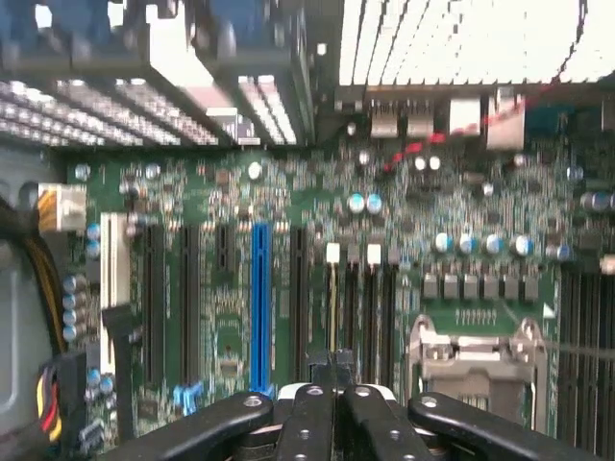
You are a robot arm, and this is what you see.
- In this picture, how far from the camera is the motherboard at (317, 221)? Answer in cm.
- Approximately 20.8 centimetres.
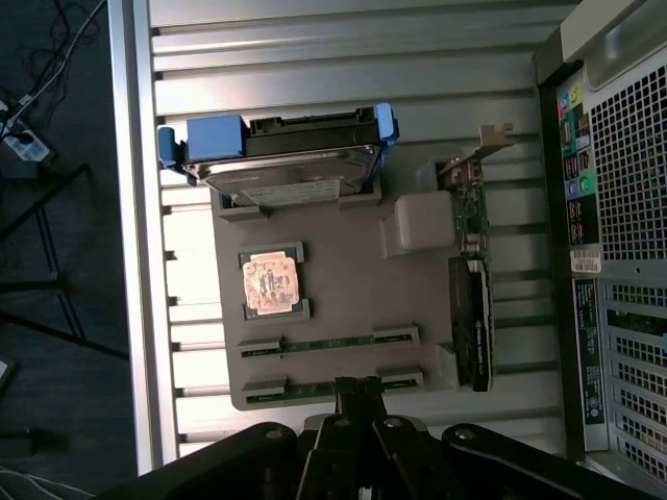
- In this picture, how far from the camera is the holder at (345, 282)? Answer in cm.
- Approximately 34.5 centimetres.
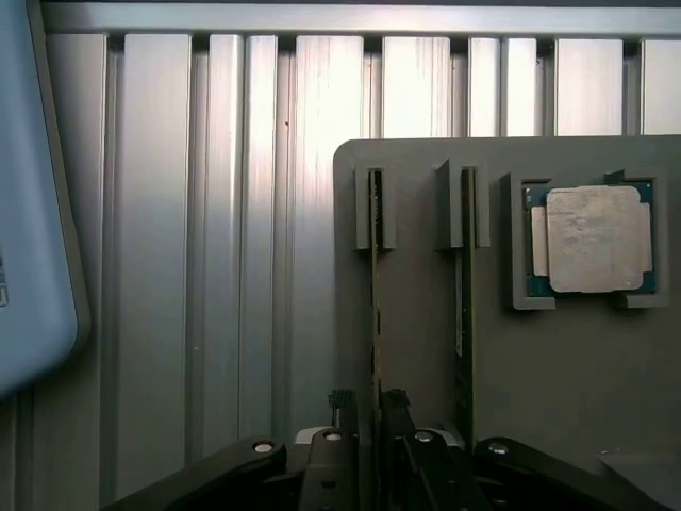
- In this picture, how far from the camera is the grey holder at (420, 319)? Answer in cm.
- Approximately 18.3 centimetres.
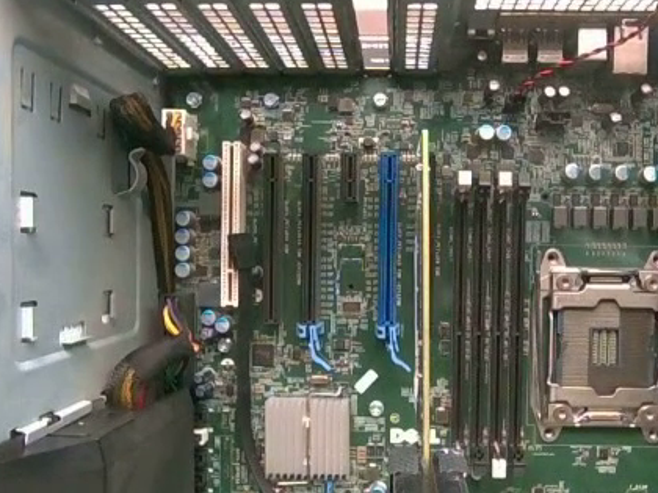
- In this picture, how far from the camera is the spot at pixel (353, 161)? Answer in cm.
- Approximately 32.1 centimetres.
